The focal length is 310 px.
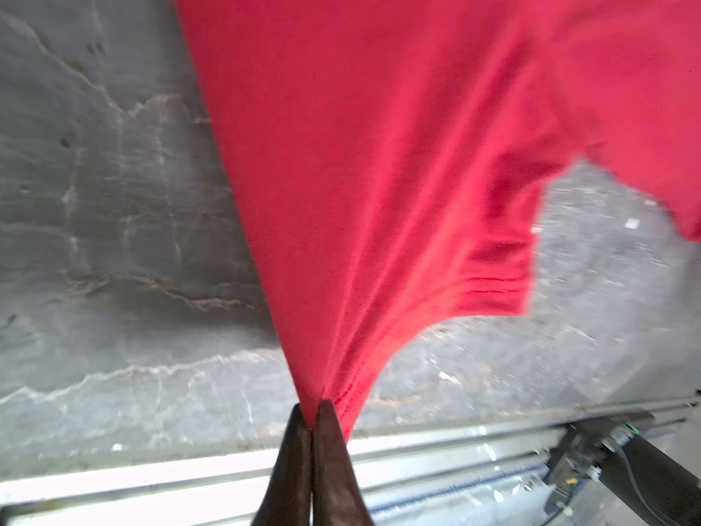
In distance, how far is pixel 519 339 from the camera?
0.726ft

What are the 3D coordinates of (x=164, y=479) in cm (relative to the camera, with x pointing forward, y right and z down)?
(12.7, -7.9, 8.6)

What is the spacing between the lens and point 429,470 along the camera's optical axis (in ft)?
0.764

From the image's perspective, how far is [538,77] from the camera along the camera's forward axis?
130mm

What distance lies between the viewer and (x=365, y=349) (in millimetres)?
140

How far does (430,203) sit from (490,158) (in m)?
0.033

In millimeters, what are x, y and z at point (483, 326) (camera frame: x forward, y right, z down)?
(195, 77, 34)

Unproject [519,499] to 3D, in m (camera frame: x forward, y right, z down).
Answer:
(0.343, 0.165, 0.220)

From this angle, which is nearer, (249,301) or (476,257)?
(249,301)

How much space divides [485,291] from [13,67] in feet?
0.647

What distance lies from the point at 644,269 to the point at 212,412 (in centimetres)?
32.4

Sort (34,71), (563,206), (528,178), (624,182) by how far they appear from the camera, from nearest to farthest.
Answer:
(34,71)
(528,178)
(563,206)
(624,182)

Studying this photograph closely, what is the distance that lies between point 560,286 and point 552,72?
0.436 feet

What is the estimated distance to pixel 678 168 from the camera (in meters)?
0.215

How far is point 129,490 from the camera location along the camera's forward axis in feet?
0.396

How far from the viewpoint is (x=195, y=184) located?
3.53 inches

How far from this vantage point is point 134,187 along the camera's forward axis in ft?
0.269

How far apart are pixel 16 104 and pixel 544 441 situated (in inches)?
15.87

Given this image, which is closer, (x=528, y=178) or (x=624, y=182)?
(x=528, y=178)

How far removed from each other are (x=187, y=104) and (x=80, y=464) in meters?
0.126

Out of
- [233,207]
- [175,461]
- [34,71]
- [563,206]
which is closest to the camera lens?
[34,71]

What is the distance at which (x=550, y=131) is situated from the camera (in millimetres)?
147
